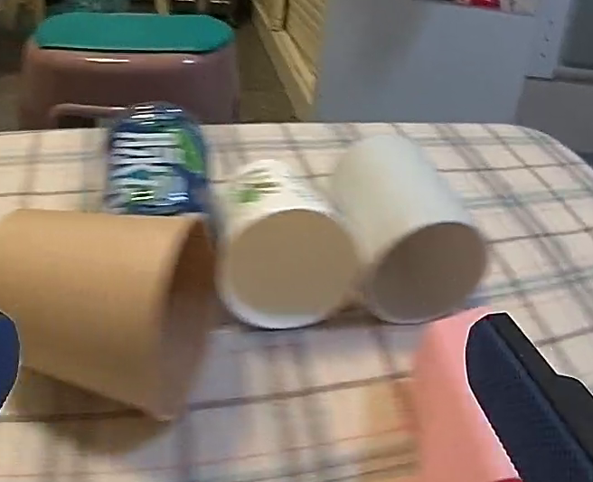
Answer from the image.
Input: Could you work out the distance between the pink faceted cup at [465, 430] and the brown paper cup at [103, 317]? Use a full sentence.
Output: Between the pink faceted cup at [465, 430] and the brown paper cup at [103, 317], the distance is 0.14 metres.
Input: Depth of the pink faceted cup at [465, 430] from the viewer? Use a full sentence.
Output: The camera sees the pink faceted cup at [465, 430] at a depth of 0.19 metres.
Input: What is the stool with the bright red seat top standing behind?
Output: The stool's seat top is teal, not red, and it stands behind the table.
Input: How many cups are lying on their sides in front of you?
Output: Three cups.
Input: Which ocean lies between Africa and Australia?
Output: The Indian Ocean lies between Africa and Australia.
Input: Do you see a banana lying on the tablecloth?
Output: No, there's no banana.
